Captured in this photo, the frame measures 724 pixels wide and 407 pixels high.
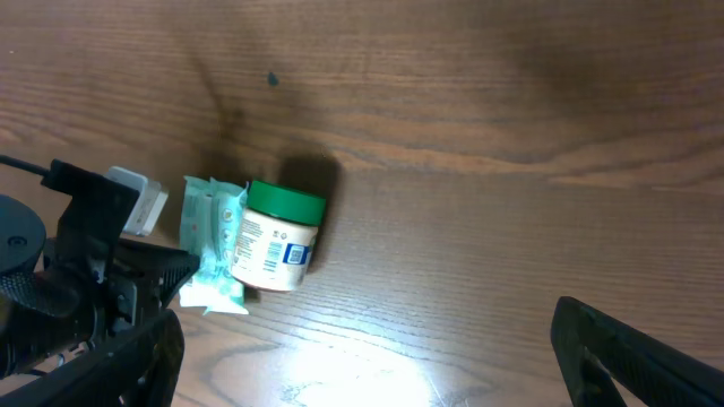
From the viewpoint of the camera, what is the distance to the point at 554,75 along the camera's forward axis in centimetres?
31.0

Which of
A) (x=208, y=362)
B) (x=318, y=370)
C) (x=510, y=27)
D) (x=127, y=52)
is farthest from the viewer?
(x=127, y=52)

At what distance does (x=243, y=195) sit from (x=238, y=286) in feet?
0.283

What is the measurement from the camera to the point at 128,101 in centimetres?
40.7

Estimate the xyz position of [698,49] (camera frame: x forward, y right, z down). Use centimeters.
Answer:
(28.8, 26.8, -12.1)

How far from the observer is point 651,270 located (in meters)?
0.288

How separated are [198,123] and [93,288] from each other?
0.198 metres

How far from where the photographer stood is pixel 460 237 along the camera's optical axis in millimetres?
322

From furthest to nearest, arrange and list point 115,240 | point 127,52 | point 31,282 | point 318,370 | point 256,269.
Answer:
point 127,52, point 318,370, point 256,269, point 115,240, point 31,282

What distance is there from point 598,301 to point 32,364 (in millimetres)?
393

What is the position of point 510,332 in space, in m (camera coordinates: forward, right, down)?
(0.309, 0.129, 0.111)

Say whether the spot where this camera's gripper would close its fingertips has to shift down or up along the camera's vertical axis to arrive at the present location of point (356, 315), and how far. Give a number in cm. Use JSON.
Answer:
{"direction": "down", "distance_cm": 7.0}

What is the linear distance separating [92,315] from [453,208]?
284 millimetres

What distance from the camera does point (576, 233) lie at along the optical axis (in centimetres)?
30.2

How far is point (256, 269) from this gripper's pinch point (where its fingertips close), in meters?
0.215

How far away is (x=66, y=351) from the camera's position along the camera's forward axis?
235 millimetres

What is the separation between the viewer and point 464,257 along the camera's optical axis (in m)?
0.320

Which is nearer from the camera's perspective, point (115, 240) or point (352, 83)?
point (115, 240)

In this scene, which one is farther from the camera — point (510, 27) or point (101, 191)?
point (510, 27)

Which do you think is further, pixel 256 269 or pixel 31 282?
pixel 256 269

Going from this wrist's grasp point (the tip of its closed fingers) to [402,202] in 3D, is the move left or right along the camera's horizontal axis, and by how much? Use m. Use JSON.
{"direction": "right", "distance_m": 0.040}

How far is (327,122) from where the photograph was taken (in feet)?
1.161

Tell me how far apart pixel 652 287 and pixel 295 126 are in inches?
13.19

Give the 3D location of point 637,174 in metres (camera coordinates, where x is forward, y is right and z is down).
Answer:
(0.293, 0.225, -0.022)

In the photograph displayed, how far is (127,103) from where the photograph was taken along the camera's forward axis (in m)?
0.407

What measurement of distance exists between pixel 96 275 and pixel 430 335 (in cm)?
26.3

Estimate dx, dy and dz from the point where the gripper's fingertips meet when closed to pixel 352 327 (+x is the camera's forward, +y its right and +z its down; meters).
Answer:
(0.244, -0.006, 0.081)
